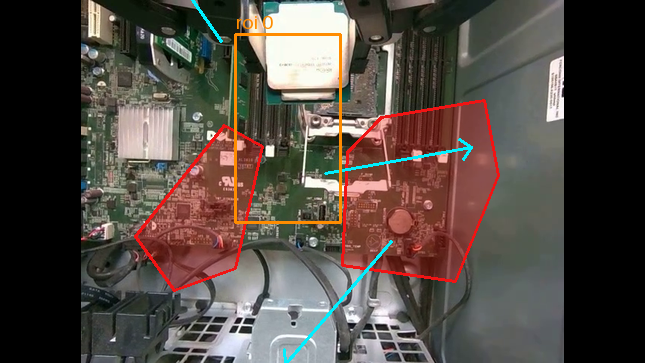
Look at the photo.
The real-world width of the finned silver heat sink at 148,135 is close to 4.6 centimeters.
